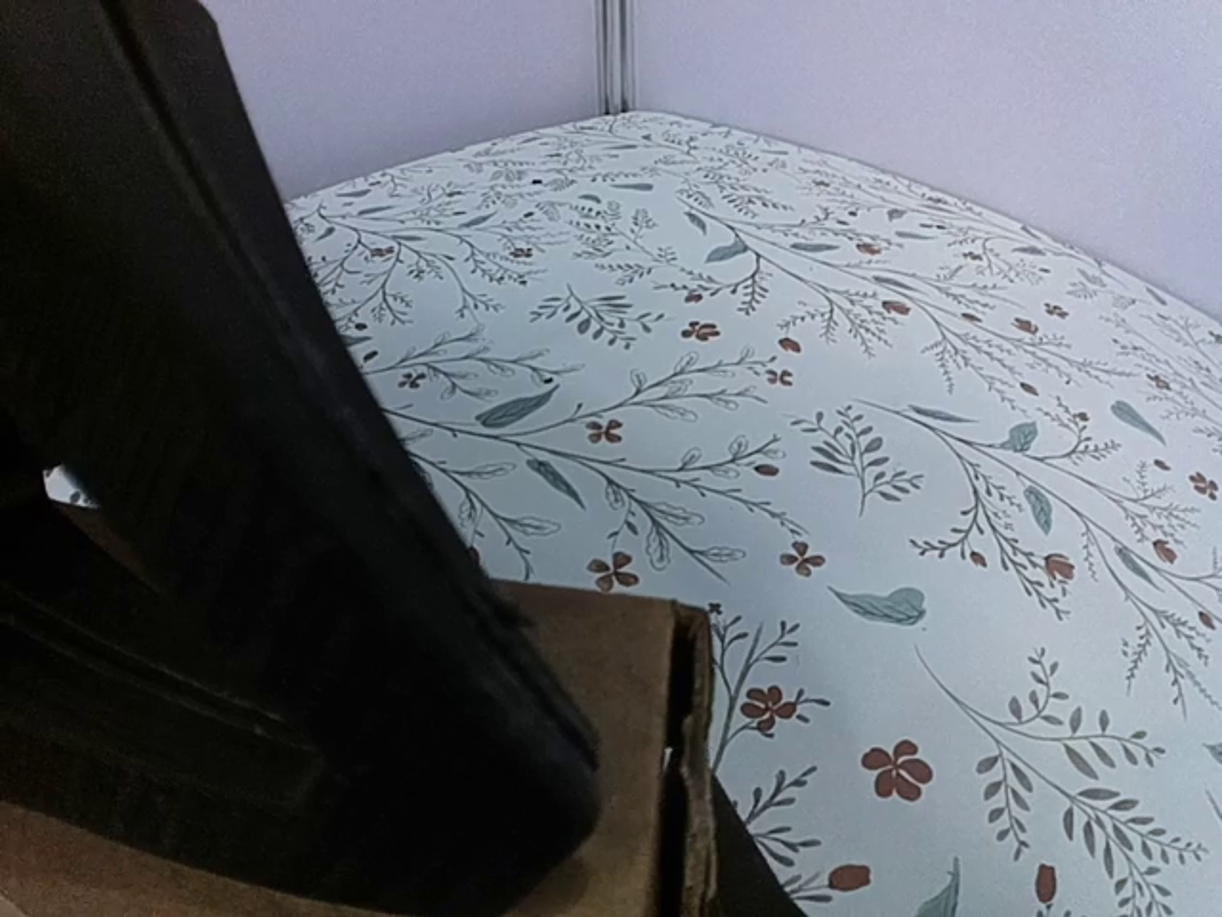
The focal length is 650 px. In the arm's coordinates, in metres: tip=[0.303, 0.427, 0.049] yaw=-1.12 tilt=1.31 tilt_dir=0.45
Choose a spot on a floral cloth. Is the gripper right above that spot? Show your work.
Floral cloth: at (757, 381)
Going straight down, the gripper lands at: (627, 857)
Offset right in the picture ≈ 0.056 m
Offset up in the picture ≈ 0.172 m
Picture right, in the arm's axes = (cos(yaw), sin(yaw)) = (cos(-1.12), sin(-1.12)) = (0.436, -0.900)
Picture up, in the arm's axes = (-sin(yaw), cos(yaw)) = (0.900, 0.436)
Move = offset right × picture right + offset up × picture up = 0.056 × (0.436, -0.900) + 0.172 × (0.900, 0.436) = (0.179, 0.025) m
New position = tip + move = (0.303, 0.427) + (0.179, 0.025) = (0.482, 0.452) m
Length of the move = √(0.179² + 0.025²) = 0.181 m
Lined up (within 0.02 m)? 0.181 ≥ 0.02, so no
